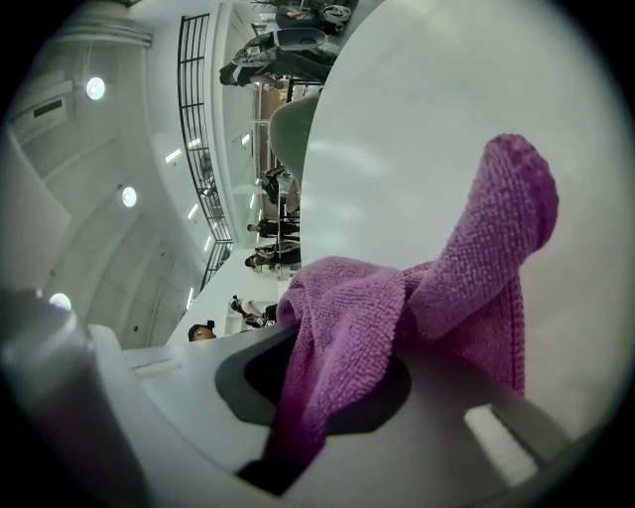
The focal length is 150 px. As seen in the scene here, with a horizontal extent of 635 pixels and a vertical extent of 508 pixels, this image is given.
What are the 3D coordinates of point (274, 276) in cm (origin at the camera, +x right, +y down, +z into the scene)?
(-105.6, 58.3, 347.6)

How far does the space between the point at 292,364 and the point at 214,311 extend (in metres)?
3.69

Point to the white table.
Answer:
(397, 130)

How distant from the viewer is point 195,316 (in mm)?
2593

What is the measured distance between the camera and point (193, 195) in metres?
3.57

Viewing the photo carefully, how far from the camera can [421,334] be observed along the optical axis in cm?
7.7

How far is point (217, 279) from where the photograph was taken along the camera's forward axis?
3.24 metres

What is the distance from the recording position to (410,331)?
78mm

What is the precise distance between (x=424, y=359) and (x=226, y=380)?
0.09m

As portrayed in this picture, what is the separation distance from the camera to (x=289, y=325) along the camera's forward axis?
0.09 m

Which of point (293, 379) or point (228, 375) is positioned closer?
point (228, 375)

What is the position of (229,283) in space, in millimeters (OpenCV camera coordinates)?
(-2096, 741, 3213)

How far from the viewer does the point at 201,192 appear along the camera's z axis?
11.498 feet

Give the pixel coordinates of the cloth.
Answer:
(397,318)

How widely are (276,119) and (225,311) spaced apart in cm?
345.1

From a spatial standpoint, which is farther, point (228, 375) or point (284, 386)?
point (284, 386)

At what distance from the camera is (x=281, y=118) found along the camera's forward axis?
1.664 ft

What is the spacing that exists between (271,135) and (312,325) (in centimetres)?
75.9
